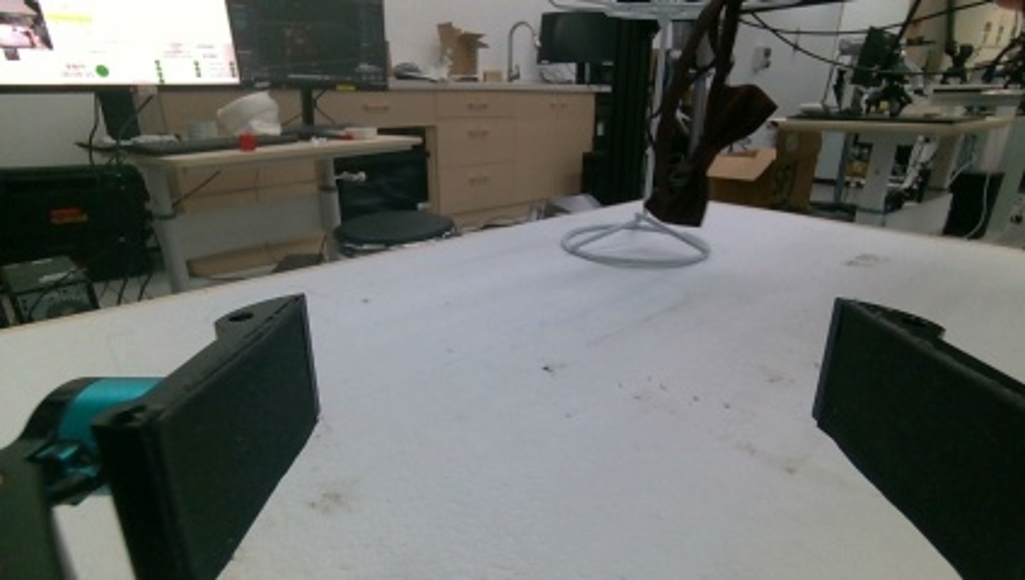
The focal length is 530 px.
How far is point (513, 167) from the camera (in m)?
3.316
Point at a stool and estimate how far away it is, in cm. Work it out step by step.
Pixel: (383, 230)
Endpoints: (337, 240), (446, 217)
Size in pixels = √((446 - 337)² + (240 - 217)²) = 111 px
True size ≈ 30.1 cm
Distance = focal length × true size / size in pixels = 530 × 30.1 / 111 = 143.7 cm
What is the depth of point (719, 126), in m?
0.398
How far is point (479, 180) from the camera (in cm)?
320.6
